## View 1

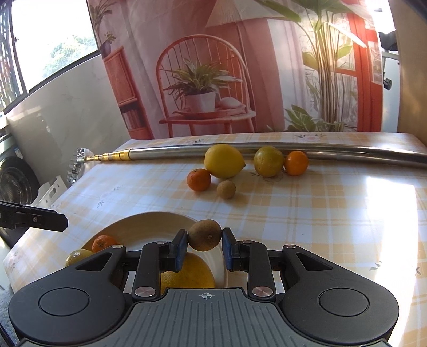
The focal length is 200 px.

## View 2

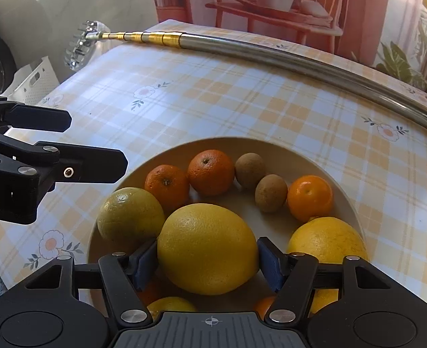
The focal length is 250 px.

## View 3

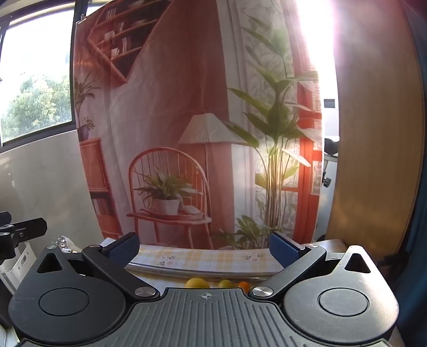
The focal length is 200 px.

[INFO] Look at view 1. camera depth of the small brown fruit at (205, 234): 13.9 centimeters.
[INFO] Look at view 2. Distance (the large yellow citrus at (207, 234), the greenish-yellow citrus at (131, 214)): 6.2 centimeters.
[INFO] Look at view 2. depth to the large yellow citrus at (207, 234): 11.6 centimeters.
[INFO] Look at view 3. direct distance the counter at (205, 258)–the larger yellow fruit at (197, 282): 17.0 centimeters.
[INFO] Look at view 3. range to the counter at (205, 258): 63.1 centimeters.
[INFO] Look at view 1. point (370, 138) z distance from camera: 32.7 centimeters.
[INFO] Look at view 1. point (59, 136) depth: 114.2 centimeters.
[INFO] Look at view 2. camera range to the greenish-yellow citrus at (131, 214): 15.3 centimeters.
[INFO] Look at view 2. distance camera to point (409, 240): 17.3 centimeters.
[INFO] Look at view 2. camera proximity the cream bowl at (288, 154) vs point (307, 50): The cream bowl at (288, 154).
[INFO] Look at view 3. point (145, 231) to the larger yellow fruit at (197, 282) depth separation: 62.5 centimeters.
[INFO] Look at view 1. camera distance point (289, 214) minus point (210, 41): -37.2 centimeters.
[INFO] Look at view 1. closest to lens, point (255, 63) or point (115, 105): Point (255, 63).
